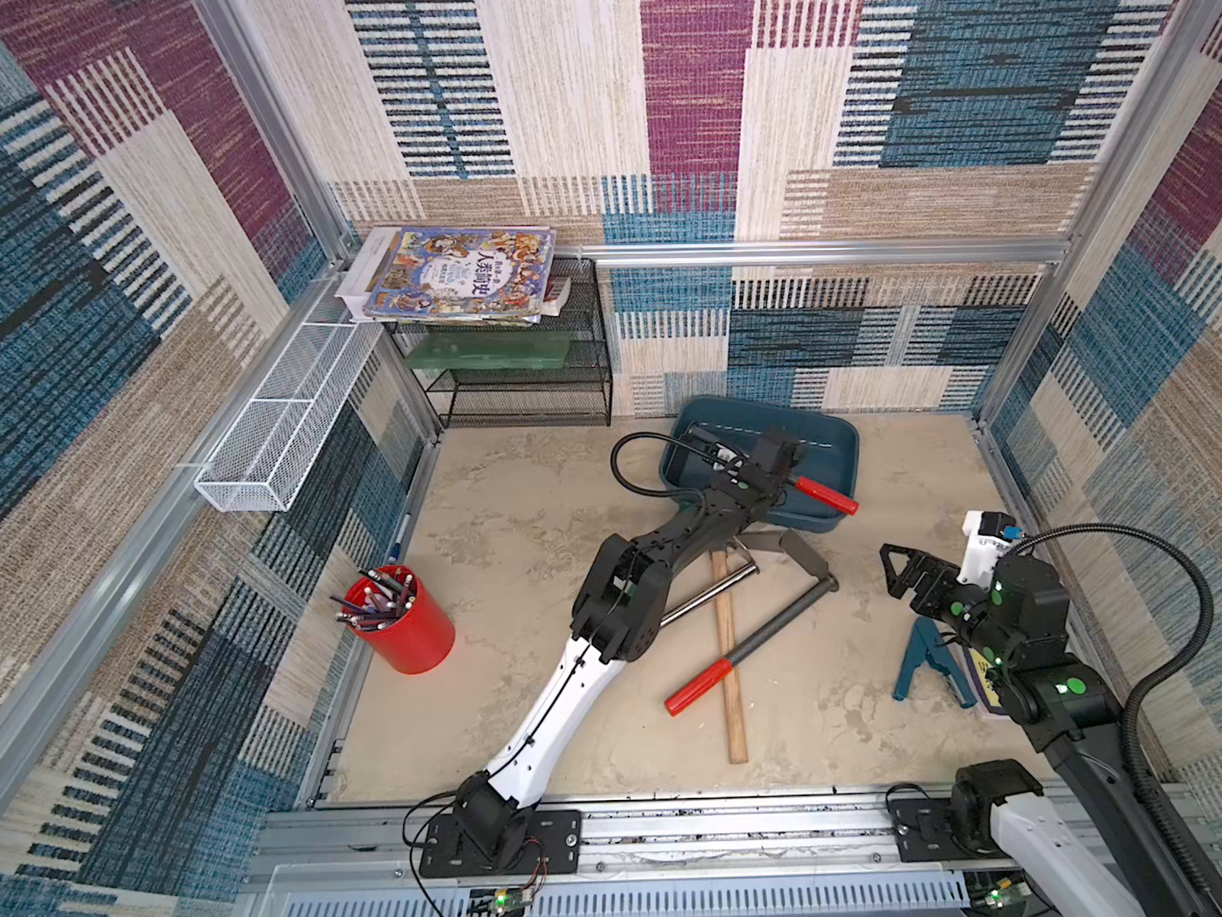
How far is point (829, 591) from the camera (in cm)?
96.1
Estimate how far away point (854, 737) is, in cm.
83.5
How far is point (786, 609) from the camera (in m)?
0.93
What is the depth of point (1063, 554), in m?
1.04
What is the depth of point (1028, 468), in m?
1.14
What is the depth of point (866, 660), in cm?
91.0
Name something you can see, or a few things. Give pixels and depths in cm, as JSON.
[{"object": "green board on shelf", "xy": [439, 348], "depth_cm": 101.2}, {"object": "black wire shelf rack", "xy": [568, 396], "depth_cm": 121.6}]
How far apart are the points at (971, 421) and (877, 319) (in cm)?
34.7
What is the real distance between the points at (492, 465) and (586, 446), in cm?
19.2
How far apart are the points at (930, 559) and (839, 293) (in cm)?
57.3
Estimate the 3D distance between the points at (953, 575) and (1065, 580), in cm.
51.6
